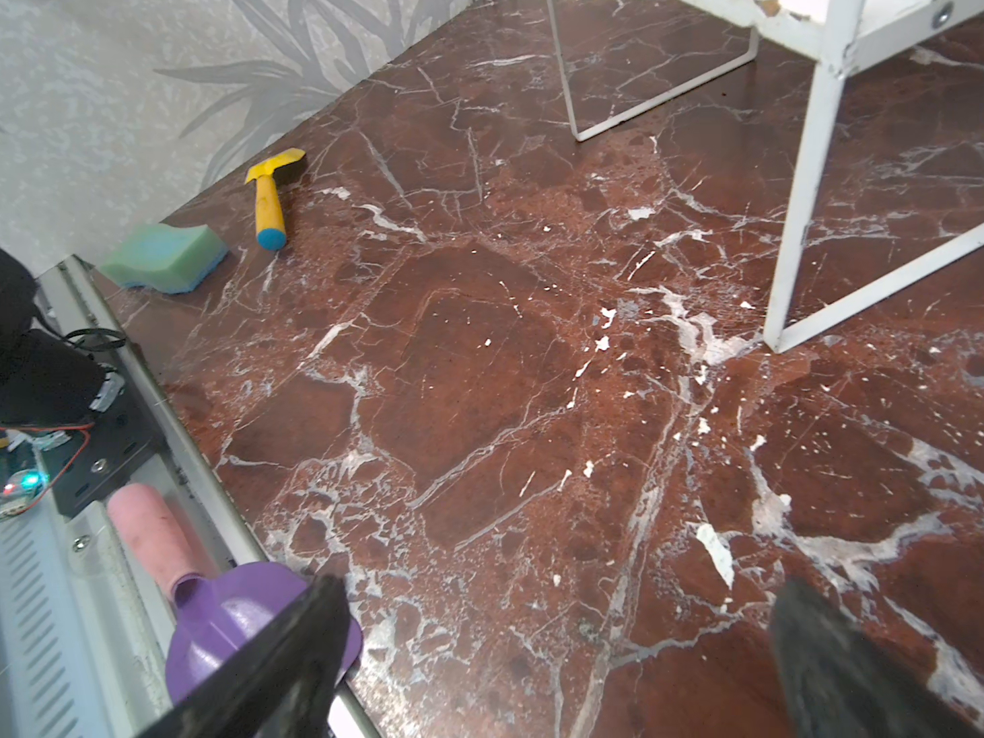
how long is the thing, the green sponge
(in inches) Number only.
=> 4.5
